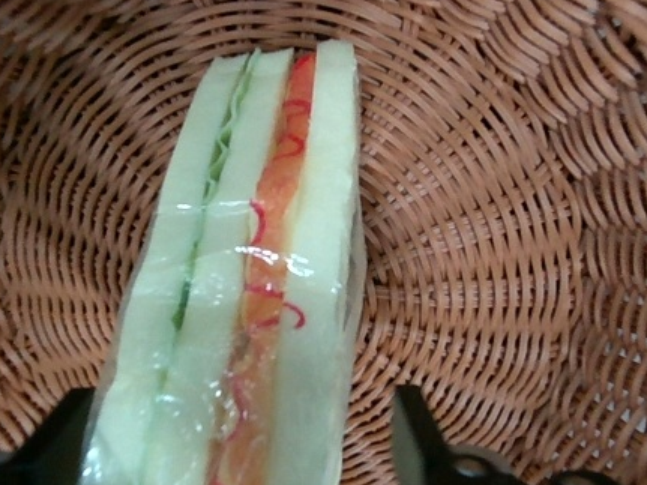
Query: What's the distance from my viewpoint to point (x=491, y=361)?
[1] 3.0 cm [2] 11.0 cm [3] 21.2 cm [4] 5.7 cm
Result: 3
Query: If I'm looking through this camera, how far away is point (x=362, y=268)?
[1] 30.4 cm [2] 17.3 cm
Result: 2
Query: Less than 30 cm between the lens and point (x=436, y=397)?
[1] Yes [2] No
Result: 1
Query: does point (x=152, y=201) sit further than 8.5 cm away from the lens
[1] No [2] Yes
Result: 2
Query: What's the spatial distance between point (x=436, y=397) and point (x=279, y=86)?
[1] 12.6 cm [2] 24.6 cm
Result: 1
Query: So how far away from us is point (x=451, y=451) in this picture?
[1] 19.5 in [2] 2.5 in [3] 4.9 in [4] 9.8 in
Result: 3
